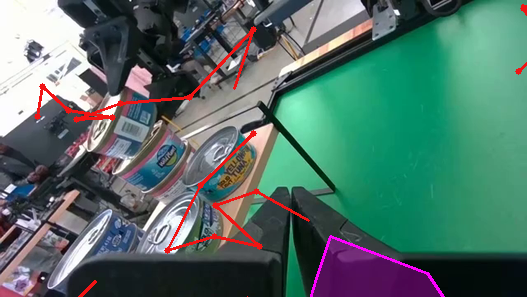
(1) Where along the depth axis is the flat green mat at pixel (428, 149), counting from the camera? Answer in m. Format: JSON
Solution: {"value_m": 0.34}
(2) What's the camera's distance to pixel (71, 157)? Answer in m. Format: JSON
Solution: {"value_m": 2.74}
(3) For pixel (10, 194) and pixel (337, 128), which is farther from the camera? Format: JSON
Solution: {"value": "pixel (10, 194)"}
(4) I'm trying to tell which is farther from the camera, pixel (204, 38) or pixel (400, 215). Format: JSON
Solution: {"value": "pixel (204, 38)"}
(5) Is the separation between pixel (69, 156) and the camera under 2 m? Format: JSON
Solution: {"value": false}
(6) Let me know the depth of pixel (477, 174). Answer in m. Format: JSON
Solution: {"value_m": 0.28}
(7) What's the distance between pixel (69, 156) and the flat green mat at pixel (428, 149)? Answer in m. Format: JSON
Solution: {"value_m": 3.27}
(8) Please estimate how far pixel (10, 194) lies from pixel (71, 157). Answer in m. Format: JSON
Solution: {"value_m": 0.58}
